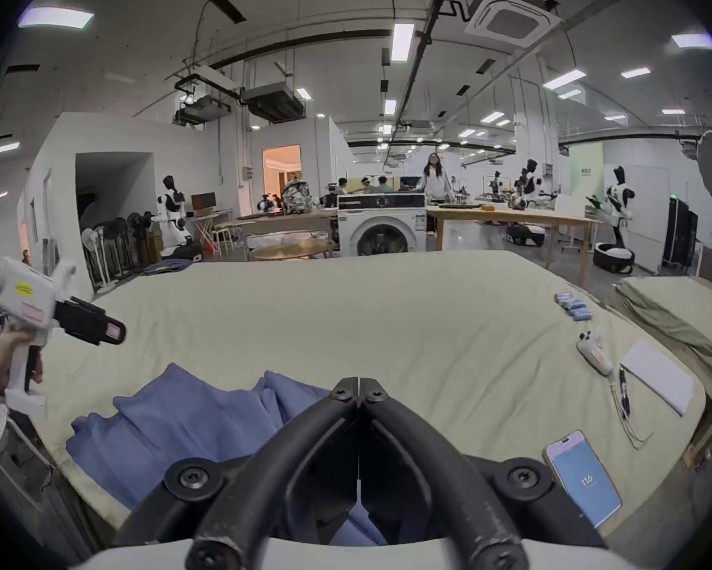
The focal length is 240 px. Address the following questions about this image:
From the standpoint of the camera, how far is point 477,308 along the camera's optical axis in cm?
57.7

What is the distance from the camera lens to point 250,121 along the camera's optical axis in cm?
537.7

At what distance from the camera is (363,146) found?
7334mm

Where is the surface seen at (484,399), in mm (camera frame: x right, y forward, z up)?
(198, 309, -179)

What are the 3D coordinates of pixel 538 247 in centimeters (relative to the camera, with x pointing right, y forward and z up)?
(328.1, 344.5, 63.6)

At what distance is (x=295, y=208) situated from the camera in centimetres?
172.6

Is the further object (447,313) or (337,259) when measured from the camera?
(337,259)

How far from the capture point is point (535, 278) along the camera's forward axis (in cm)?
72.2

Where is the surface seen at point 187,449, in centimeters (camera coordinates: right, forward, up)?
(-24.2, 23.2, -24.0)

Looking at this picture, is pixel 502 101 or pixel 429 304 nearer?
pixel 429 304

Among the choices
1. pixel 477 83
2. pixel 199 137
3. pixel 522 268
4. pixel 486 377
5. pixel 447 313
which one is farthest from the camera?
pixel 477 83

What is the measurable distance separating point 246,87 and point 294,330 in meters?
7.109

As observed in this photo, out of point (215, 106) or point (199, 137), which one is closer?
point (215, 106)

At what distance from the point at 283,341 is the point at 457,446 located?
0.398 meters

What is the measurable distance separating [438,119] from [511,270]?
897.4cm

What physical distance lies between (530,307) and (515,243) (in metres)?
3.932

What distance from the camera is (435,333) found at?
499 mm

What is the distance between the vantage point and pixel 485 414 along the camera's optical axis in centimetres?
28.4

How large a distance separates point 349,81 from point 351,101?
2.561 feet

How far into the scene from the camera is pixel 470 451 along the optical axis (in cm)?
23.5

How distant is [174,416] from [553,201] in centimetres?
502.9

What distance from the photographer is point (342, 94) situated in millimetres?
6853

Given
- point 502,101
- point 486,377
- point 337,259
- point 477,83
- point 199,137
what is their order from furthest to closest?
point 477,83
point 502,101
point 199,137
point 337,259
point 486,377
